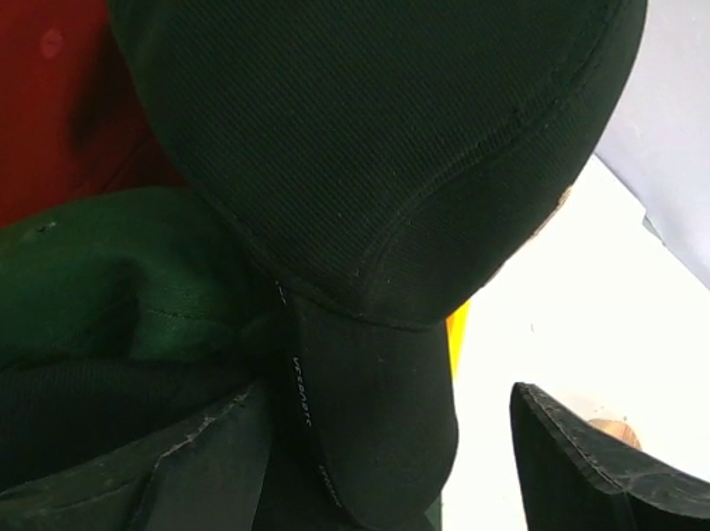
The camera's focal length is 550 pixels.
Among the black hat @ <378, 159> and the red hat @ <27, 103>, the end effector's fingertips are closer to the black hat.
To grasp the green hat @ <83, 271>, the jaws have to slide left.
